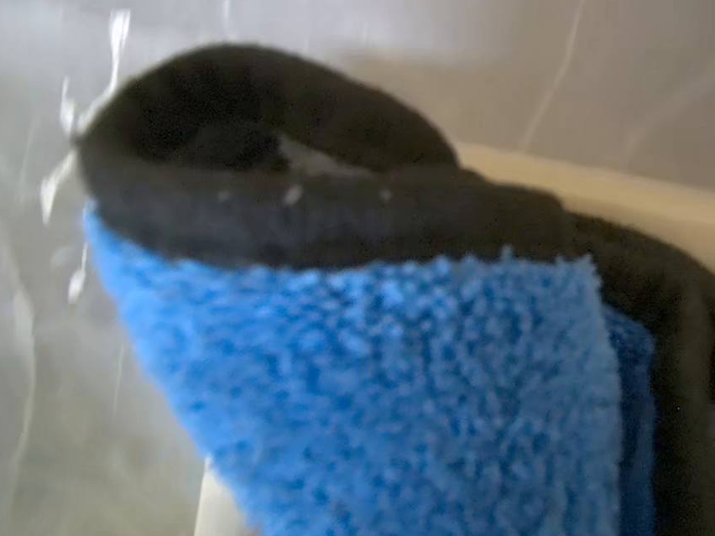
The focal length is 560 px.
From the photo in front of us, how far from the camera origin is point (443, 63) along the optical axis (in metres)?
0.122

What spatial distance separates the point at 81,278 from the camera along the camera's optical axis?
0.191m

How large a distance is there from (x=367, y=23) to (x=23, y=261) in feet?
0.444

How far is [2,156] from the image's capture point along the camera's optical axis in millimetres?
208

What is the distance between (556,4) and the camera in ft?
0.353

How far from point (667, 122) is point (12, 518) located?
223 millimetres

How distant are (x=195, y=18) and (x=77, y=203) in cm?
6.5

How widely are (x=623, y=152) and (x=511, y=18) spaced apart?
0.118 feet

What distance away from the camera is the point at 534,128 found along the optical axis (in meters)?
0.112

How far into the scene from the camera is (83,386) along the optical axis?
19.2 cm

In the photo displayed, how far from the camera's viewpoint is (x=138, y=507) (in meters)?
0.182

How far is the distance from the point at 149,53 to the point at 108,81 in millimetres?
17

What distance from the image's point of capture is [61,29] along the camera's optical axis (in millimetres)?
190

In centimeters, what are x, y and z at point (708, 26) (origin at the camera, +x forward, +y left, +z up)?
(9.2, -6.6, 4.2)

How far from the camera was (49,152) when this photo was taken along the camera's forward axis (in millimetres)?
196

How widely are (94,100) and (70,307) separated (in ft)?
0.189

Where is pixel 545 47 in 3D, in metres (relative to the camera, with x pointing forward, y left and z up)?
(0.110, -0.039, 0.043)

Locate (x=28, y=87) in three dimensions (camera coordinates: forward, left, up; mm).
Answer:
(199, 97, 53)
